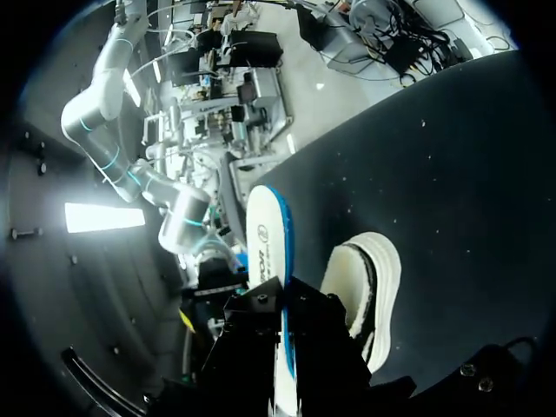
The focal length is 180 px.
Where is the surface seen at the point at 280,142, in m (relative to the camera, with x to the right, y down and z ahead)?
(-0.033, -0.794, 1.959)

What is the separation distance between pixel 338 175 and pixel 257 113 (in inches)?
84.22

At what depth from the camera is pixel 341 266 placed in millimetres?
184

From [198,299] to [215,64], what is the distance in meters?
2.17

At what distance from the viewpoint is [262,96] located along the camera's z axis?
1.54 m

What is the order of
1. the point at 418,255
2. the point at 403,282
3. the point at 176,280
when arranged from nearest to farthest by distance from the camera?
1. the point at 418,255
2. the point at 403,282
3. the point at 176,280

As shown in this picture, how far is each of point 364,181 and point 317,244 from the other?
6.67 inches

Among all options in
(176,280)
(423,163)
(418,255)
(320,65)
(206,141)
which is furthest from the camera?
(176,280)

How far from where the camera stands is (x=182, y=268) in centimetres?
458.4

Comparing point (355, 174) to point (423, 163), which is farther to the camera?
point (355, 174)

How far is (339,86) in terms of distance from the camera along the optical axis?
3.127 ft

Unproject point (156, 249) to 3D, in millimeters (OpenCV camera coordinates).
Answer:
(-3229, 924, 3832)

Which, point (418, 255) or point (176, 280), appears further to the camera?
point (176, 280)

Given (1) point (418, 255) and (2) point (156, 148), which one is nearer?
(1) point (418, 255)

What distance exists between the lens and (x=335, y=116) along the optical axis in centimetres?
109.2

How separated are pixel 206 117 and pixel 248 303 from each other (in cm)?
353.1

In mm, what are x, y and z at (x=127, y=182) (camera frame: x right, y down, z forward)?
(-482, -95, 410)

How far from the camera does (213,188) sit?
405.2 cm

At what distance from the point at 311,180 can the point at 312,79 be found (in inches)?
53.43

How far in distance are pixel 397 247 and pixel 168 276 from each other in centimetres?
540.7

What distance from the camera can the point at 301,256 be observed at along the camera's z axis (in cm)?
40.9

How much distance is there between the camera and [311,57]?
1.07m

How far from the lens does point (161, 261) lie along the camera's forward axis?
12.815ft
